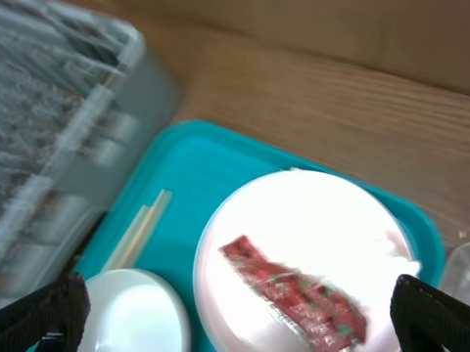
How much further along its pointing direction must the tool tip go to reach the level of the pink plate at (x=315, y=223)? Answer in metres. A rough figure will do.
0.18

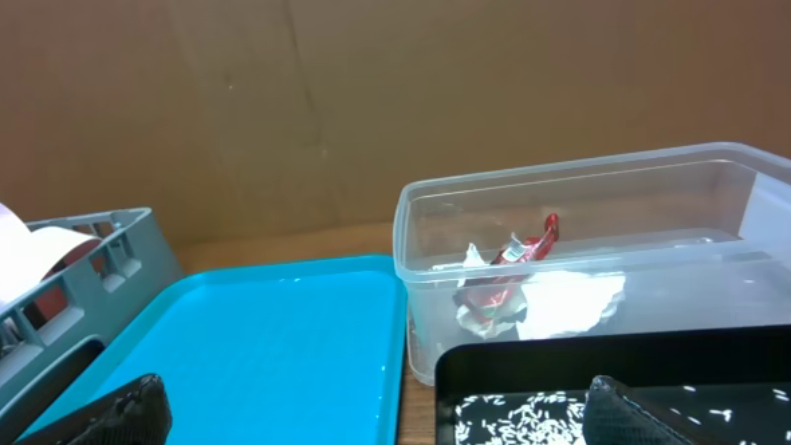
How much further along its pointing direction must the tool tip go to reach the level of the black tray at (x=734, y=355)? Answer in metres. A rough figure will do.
0.15

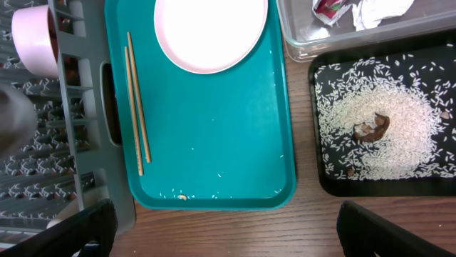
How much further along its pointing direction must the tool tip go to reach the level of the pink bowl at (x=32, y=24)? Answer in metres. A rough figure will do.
0.29

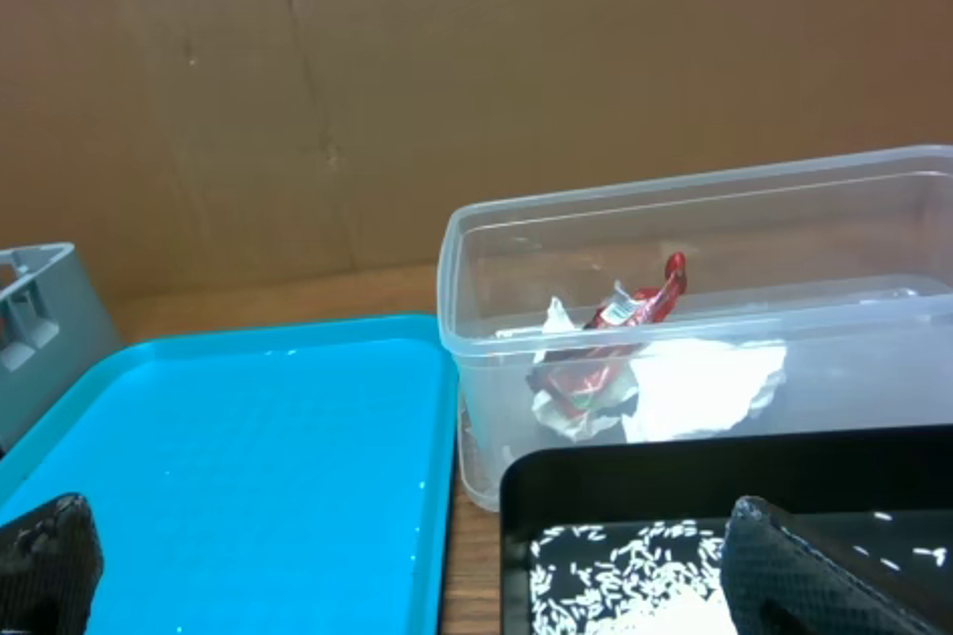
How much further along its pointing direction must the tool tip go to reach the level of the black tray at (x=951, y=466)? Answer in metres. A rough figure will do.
0.15

